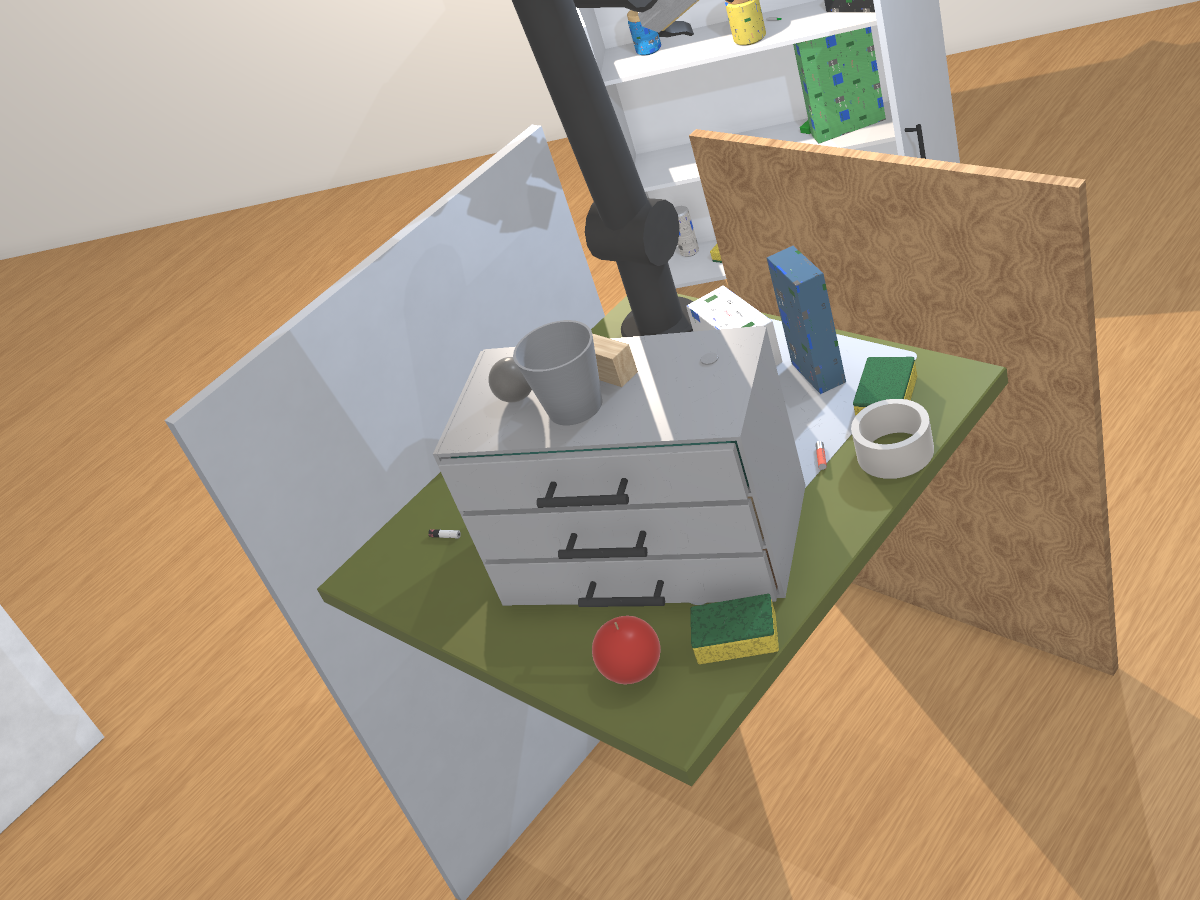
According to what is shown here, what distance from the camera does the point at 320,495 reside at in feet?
6.481

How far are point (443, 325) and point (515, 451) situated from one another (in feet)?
1.850

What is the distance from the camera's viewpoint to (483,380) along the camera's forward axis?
1.675 m

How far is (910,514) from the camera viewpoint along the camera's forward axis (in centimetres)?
249.8

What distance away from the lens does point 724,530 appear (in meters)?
1.548

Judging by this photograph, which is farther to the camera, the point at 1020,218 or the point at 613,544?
the point at 1020,218

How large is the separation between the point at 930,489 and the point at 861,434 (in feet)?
2.352

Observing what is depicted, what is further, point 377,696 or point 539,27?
point 377,696

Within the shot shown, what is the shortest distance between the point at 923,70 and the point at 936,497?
1.135m

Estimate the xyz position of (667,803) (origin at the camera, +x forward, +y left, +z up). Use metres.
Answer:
(2.484, -0.119, -0.625)

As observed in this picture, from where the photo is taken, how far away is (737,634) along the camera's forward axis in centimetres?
154.9

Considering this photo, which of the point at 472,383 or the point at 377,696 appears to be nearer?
the point at 472,383

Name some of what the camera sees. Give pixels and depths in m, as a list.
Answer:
- ball [508,381]: 1.587 m
- sponge [733,629]: 1.556 m

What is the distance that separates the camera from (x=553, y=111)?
14.811ft

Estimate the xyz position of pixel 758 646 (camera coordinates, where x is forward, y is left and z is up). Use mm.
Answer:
(1553, -175, -217)

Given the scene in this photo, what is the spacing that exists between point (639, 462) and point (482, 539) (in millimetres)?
249

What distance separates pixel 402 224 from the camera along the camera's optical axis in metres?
4.428

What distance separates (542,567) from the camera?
1661 mm
